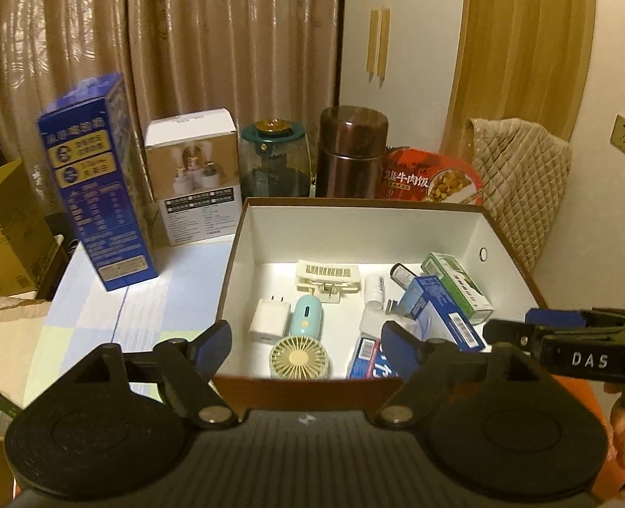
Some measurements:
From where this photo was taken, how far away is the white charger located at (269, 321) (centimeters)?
35.9
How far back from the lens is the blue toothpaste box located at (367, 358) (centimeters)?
32.1
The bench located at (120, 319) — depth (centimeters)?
36.8
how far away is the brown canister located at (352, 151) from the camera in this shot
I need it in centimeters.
44.7
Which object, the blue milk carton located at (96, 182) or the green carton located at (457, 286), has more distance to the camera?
green carton
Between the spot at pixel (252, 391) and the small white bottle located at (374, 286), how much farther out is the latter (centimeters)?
18.6
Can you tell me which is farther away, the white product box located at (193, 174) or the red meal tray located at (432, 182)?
red meal tray
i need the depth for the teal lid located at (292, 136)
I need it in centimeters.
44.7
